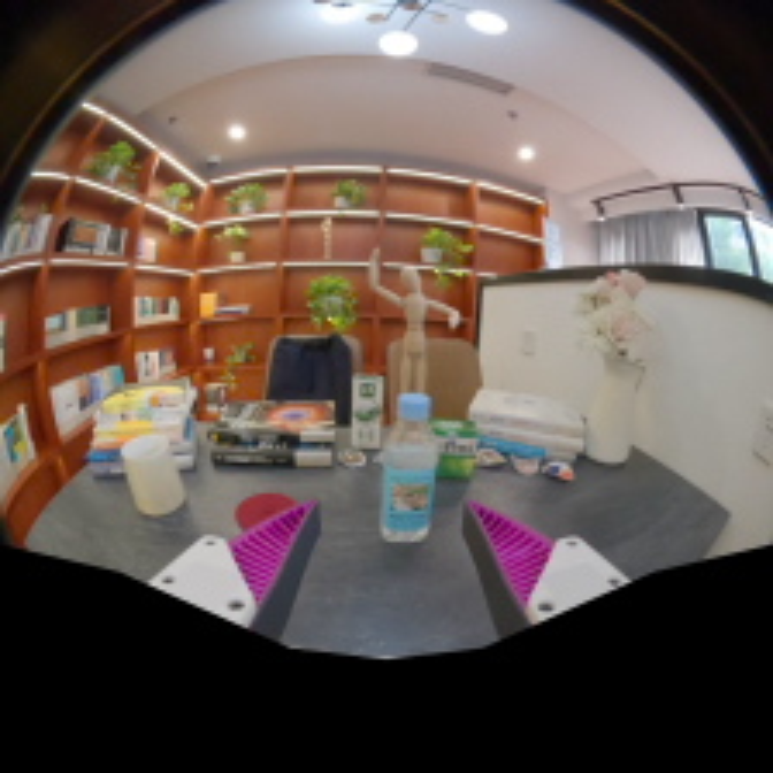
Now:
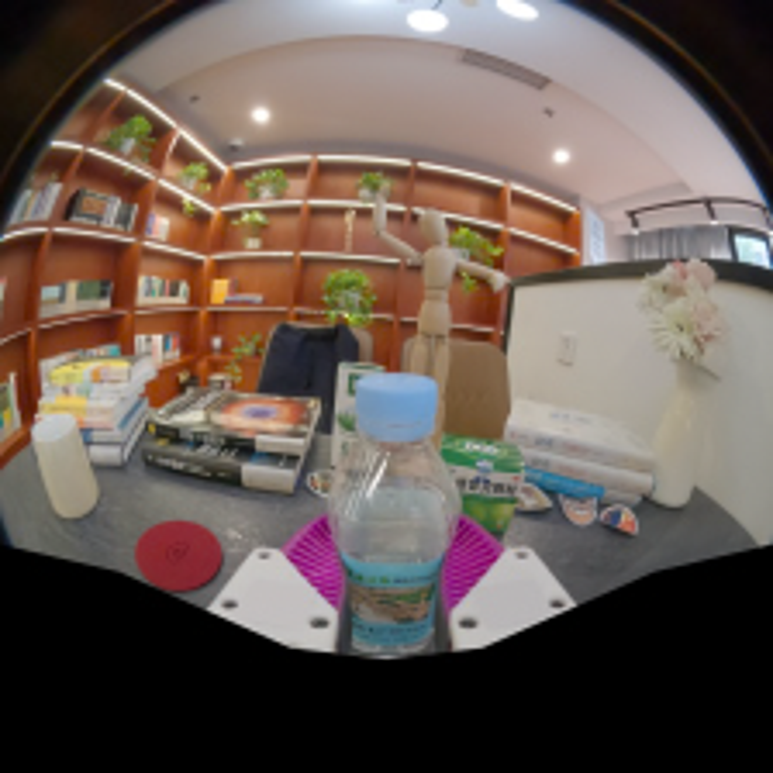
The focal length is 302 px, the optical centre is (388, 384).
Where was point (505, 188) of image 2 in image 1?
[473, 186]
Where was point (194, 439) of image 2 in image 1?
[253, 440]
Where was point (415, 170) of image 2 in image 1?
[386, 176]
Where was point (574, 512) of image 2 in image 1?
[522, 466]
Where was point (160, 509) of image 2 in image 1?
[242, 490]
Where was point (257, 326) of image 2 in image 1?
[246, 334]
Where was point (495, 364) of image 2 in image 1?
[468, 359]
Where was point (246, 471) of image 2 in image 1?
[299, 456]
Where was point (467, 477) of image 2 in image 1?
[442, 443]
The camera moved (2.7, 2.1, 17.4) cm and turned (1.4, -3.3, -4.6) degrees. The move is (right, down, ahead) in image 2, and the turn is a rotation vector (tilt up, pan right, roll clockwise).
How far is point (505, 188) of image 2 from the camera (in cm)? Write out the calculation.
Same point in image 1: (473, 186)
Lens distortion: too large to triangulate
Depth by eye: about 194.9 cm
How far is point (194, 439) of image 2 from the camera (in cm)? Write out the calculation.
Same point in image 1: (253, 440)
Lens distortion: too large to triangulate
Depth by eye: about 31.2 cm
